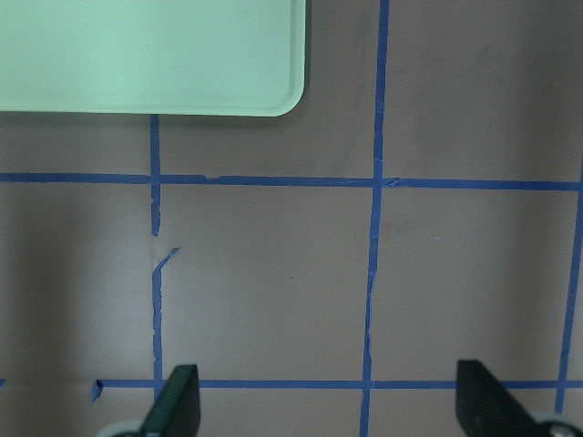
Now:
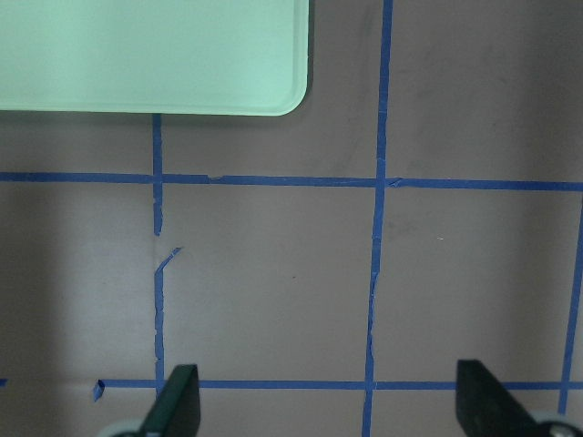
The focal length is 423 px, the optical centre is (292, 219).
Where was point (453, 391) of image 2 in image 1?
[452, 391]
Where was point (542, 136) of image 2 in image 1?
[538, 135]
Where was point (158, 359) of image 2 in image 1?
[156, 359]
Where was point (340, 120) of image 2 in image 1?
[337, 120]
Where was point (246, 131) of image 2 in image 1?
[243, 131]
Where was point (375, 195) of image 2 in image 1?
[372, 195]
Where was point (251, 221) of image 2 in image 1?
[249, 221]
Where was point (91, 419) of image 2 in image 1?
[89, 419]
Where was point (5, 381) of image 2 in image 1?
[3, 381]
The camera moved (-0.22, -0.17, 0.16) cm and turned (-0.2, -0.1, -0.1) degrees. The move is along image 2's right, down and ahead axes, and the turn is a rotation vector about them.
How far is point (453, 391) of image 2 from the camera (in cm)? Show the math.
Same point in image 1: (452, 391)
Lens distortion: small
With the camera's turn undone = (452, 391) rotated by (0.2, 0.1, 0.1) degrees = (452, 390)
Disparity in x = 452 - 453 = -1 px, too small to triangulate
Depth by eye ≈ 49.6 cm
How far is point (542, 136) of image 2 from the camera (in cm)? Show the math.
Same point in image 1: (538, 135)
Lens distortion: small
With the camera's turn undone = (538, 135) rotated by (0.2, 0.1, 0.1) degrees = (539, 134)
Disparity in x = 539 - 542 = -3 px, too small to triangulate
Depth by eye ≈ 46.3 cm
